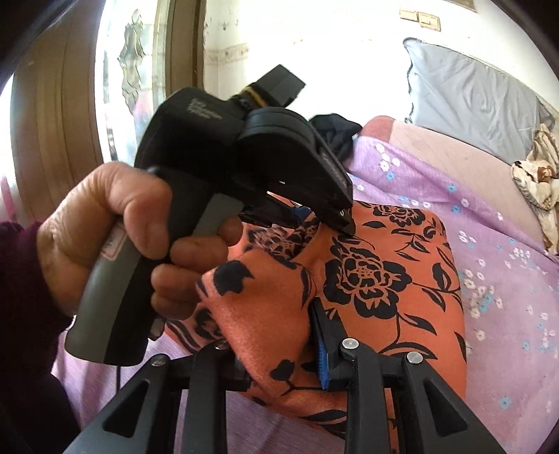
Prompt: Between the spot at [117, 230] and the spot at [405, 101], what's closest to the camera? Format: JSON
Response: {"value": "spot at [117, 230]"}

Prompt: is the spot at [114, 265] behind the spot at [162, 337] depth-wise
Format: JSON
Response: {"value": false}

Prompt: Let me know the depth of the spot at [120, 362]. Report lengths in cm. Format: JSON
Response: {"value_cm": 6.2}

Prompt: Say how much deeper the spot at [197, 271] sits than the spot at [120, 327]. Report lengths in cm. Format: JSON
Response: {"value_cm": 3.0}

